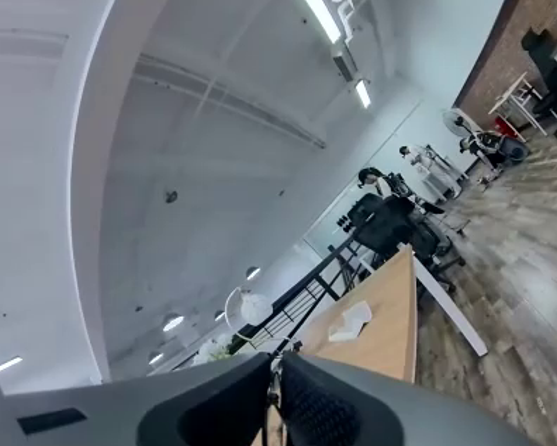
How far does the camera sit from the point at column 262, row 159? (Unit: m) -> 4.54
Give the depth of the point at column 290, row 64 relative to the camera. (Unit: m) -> 3.04
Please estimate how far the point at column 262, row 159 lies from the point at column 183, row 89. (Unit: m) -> 2.46
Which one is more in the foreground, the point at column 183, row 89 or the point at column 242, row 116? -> point at column 183, row 89
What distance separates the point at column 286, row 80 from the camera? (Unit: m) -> 3.28
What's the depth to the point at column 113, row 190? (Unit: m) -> 2.51
